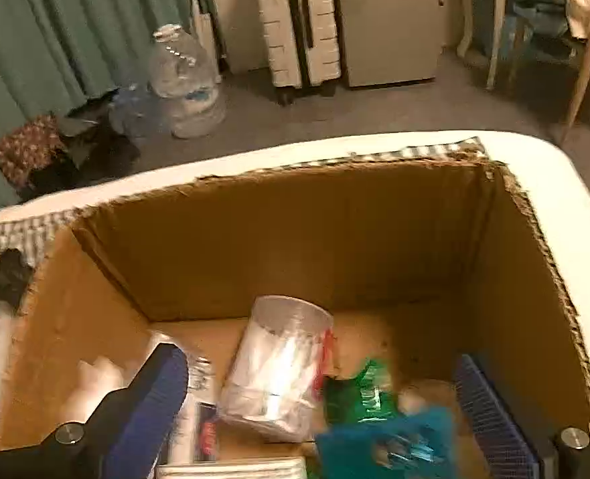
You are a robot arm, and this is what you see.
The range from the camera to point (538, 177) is 38.0 centimeters.
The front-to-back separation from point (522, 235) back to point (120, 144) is 135.5 centimeters.
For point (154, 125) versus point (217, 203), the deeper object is point (154, 125).
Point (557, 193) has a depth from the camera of 36.3 centimeters.
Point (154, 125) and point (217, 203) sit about 145.7 centimeters from each other.
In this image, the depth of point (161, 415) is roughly 9.4 centimeters.
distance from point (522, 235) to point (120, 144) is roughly 162.5 centimeters
